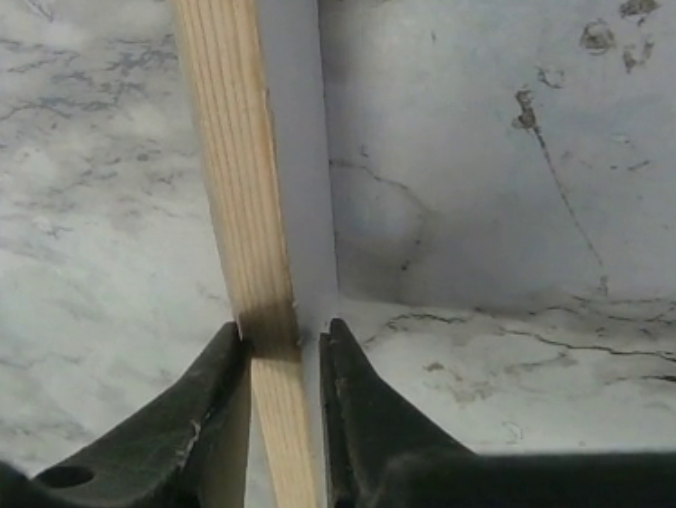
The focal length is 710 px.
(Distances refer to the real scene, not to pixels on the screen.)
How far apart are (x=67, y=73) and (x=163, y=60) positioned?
2.7 cm

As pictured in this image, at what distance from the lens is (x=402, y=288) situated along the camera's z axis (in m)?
0.152

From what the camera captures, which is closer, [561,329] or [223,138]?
[223,138]

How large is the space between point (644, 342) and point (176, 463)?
98 mm

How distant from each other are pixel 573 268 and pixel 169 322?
0.112 m

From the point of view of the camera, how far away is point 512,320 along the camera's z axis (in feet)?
0.479

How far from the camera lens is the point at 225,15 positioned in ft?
0.330

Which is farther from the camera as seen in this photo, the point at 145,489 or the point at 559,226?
the point at 559,226

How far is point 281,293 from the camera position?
132 millimetres

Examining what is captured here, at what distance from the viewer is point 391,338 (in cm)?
16.4

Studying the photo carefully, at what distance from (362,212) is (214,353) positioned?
43 mm

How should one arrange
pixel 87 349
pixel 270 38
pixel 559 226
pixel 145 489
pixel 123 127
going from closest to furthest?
pixel 145 489 < pixel 270 38 < pixel 559 226 < pixel 123 127 < pixel 87 349

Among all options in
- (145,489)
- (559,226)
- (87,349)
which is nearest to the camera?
(145,489)

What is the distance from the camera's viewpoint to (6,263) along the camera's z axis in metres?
0.210

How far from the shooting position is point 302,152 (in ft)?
0.406

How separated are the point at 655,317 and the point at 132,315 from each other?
0.445ft

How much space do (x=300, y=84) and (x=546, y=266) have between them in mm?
57

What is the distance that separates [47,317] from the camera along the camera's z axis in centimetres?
22.1

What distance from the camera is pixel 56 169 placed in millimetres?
171

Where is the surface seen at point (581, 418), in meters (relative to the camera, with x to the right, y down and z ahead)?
(0.053, 0.036, 0.156)

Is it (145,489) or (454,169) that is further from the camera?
(454,169)

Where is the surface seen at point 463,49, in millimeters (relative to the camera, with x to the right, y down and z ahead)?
(20, -32, 112)

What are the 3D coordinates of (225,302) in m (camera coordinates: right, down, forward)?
(-0.029, 0.012, 0.179)
